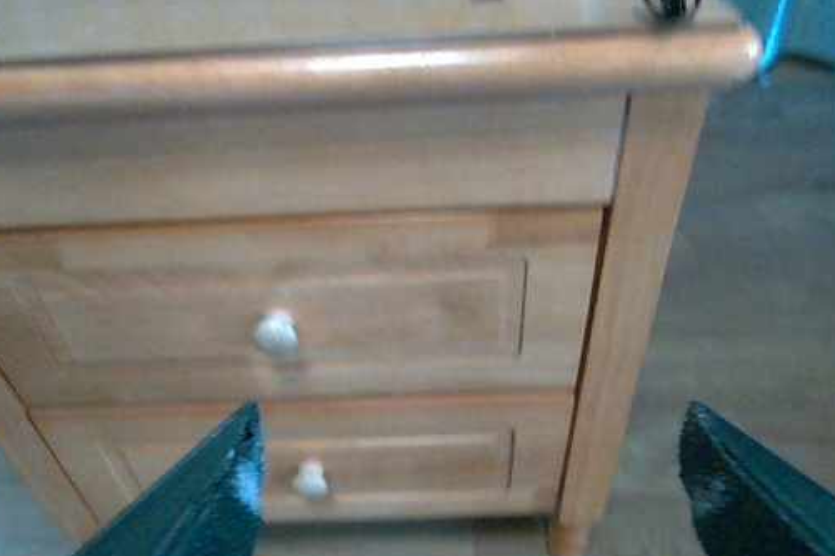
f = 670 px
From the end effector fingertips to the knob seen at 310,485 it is 0.409 m.
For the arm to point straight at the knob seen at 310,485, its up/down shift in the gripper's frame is 0.305 m down.
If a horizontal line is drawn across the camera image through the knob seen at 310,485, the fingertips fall above it.
